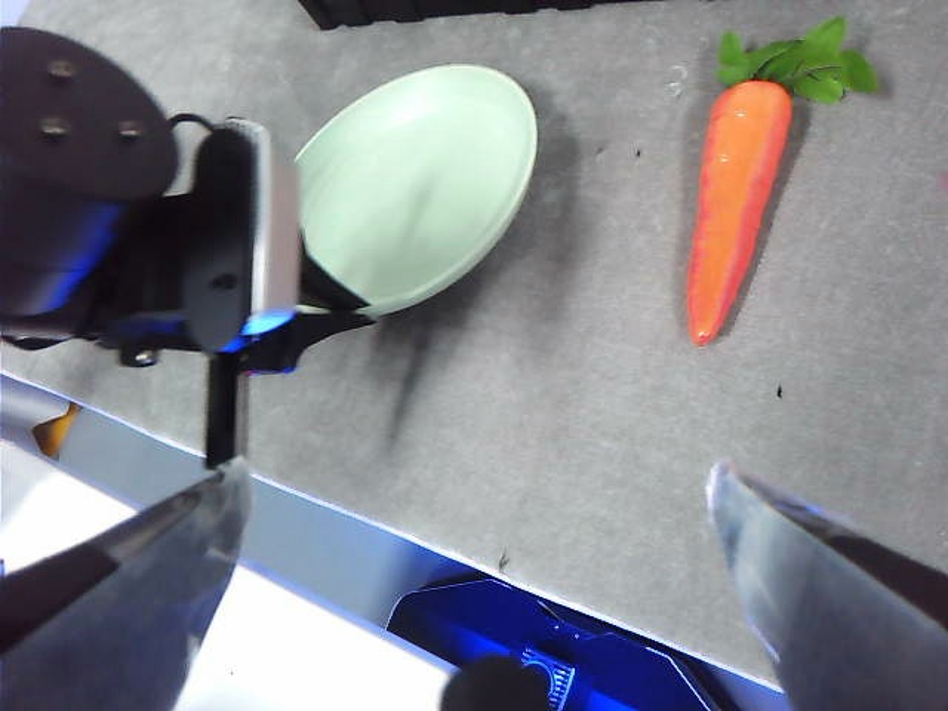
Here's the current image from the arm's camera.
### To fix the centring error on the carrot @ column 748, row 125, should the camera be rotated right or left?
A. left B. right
B.

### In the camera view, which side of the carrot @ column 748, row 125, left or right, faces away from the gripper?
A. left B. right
B.

